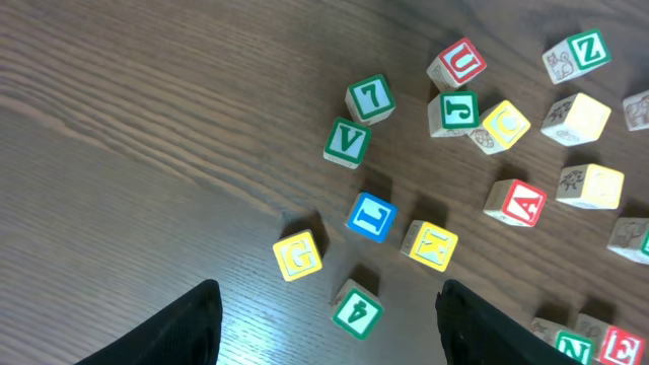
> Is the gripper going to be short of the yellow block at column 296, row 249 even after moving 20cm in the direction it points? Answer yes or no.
No
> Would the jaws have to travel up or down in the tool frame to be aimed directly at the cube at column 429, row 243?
Down
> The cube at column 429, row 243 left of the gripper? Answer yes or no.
No
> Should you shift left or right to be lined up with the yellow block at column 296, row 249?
Left
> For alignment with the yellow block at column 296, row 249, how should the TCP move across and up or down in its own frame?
2.2cm to the left and 8.2cm down
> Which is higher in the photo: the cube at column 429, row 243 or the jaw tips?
The cube at column 429, row 243
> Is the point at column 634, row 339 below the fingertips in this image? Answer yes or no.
Yes
